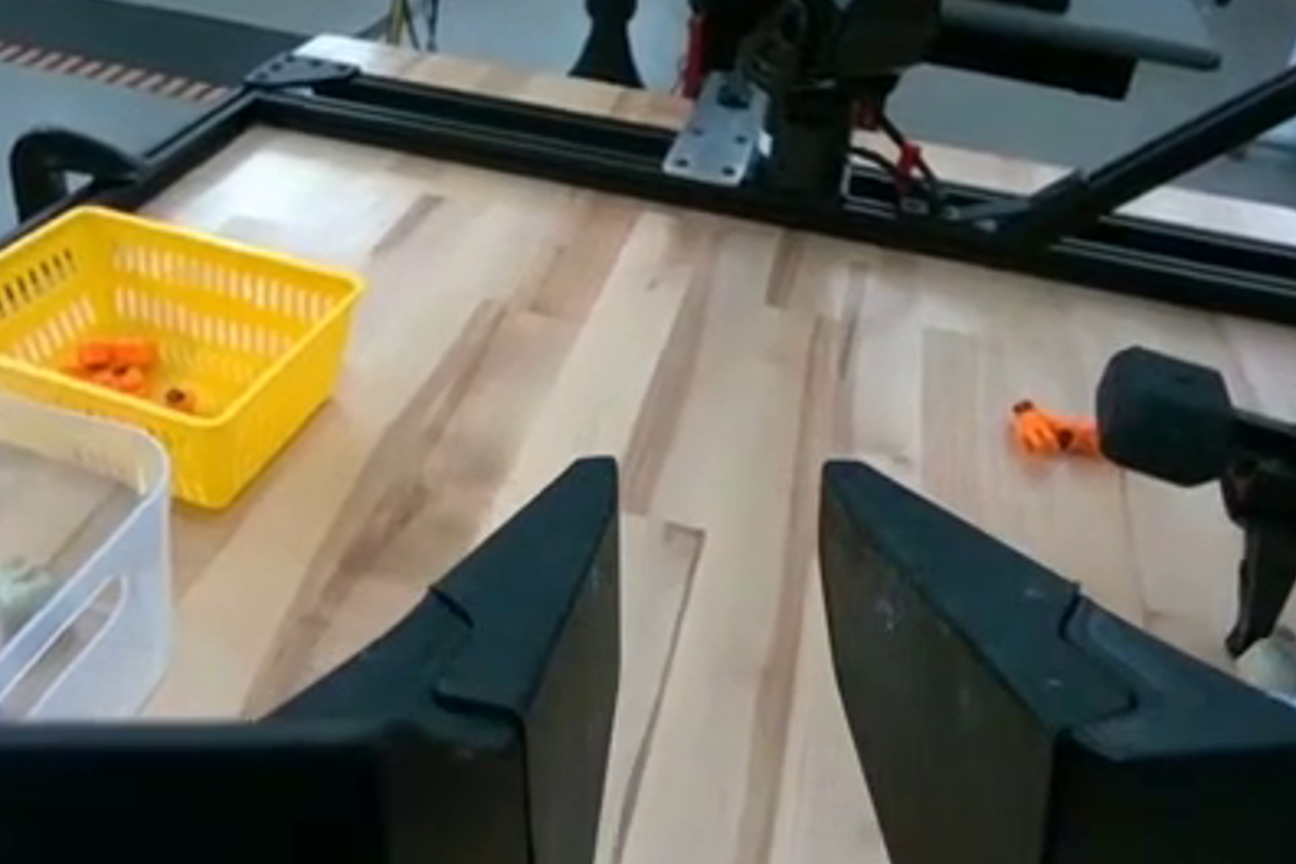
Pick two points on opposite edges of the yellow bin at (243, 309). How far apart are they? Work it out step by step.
Physical size ~ 15.5 cm
Edge pixels: (2, 253), (315, 409)
Apparent size = sqrt((315 - 2)**2 + (409 - 253)**2) = 350 px
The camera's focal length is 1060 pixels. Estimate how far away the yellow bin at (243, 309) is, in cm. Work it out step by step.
Distance = focal length * physical size / apparent size = 1060 * 15.5 / 350 = 46.9 cm
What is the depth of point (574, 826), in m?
0.073
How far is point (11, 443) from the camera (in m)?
0.374
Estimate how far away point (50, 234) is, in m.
0.474
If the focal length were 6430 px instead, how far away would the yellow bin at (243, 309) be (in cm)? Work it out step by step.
Distance = focal length * physical size / apparent size = 6430 * 15.5 / 350 = 284.8 cm
